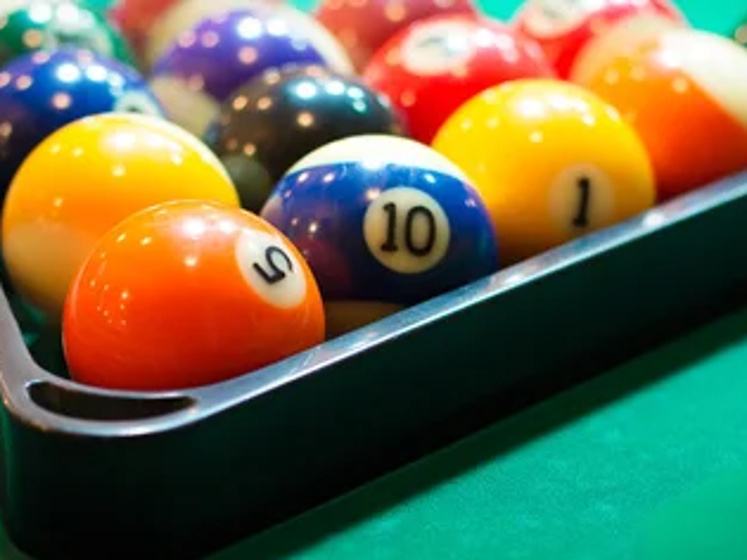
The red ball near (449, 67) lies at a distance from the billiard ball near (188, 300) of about 165 millimetres.
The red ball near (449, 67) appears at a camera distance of 743 millimetres.
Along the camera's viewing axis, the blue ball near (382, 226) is 647 millimetres out.
